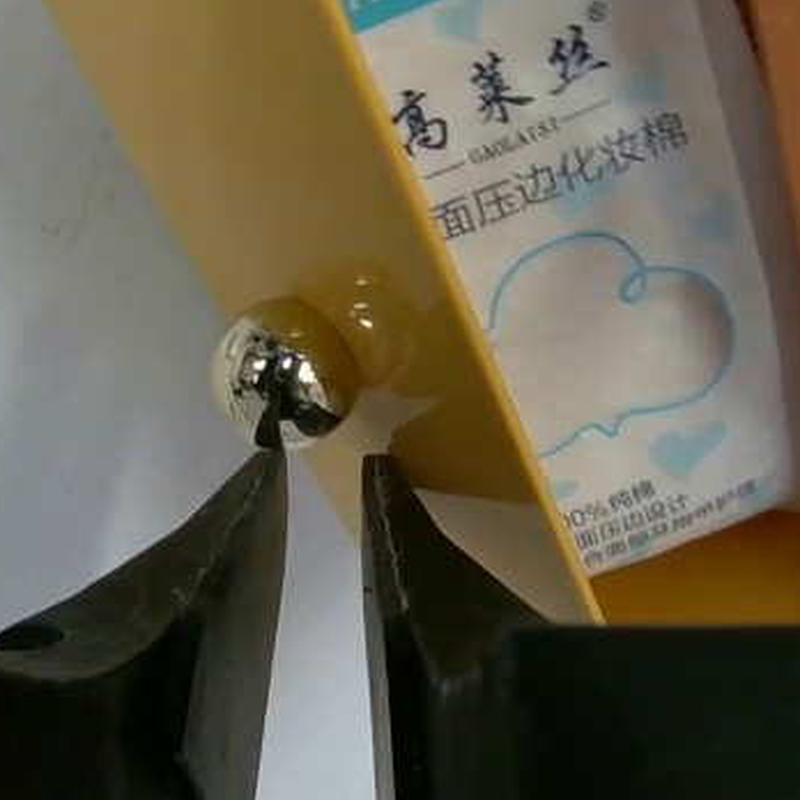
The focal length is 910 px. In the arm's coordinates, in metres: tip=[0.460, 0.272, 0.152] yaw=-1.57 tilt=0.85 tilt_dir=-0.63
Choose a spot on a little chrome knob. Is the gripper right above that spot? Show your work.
Little chrome knob: pixel (279, 382)
Where the gripper would land: (81, 343)
Gap right in the image ≈ -0.011 m (measured in the arm's xy plane; from this camera angle, the point appears right of the landing spot)
Gap up in the image ≈ 0.019 m (measured in the arm's xy plane; from this camera angle, the point appears below the landing spot)
Image right, in the arm's axes = (cos(yaw), sin(yaw)) = (cos(-1.57), sin(-1.57)) = (0.001, -1.000)
Image up, in the arm's axes = (-sin(yaw), cos(yaw)) = (1.000, 0.001)
Move = gap right * image right + gap up * image up = -0.011 * (0.001, -1.000) + 0.019 * (1.000, 0.001) = (0.019, 0.011) m
New position = tip + move = (0.460, 0.272) + (0.019, 0.011) = (0.479, 0.283) m
Distance to move = sqrt(0.019^2 + 0.011^2) = 0.022 m
Lined up (within 0.02 m)? 0.022 >= 0.02, so no
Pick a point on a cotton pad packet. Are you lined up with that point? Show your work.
Cotton pad packet: pixel (566, 274)
Where the gripper would land: (81, 343)
Gap right in the image ≈ 0.040 m
Gap up in the image ≈ 0.032 m
Image right, in the arm's axes = (cos(yaw), sin(yaw)) = (cos(-1.57), sin(-1.57)) = (0.001, -1.000)
Image up, in the arm's axes = (-sin(yaw), cos(yaw)) = (1.000, 0.001)
Move = gap right * image right + gap up * image up = 0.040 * (0.001, -1.000) + 0.032 * (1.000, 0.001) = (0.032, -0.040) m
New position = tip + move = (0.460, 0.272) + (0.032, -0.040) = (0.492, 0.232) m
Distance to move = sqrt(0.032^2 + (-0.040)^2) = 0.051 m
Lined up (within 0.02 m)? 0.051 >= 0.02, so no
